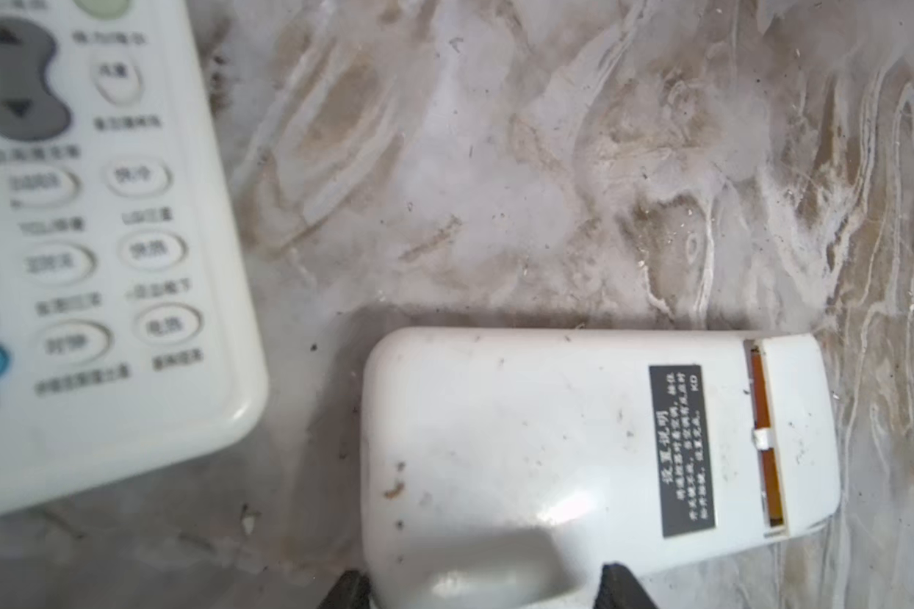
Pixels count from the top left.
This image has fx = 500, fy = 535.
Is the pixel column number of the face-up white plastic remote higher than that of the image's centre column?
no

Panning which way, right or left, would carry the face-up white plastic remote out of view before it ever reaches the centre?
right

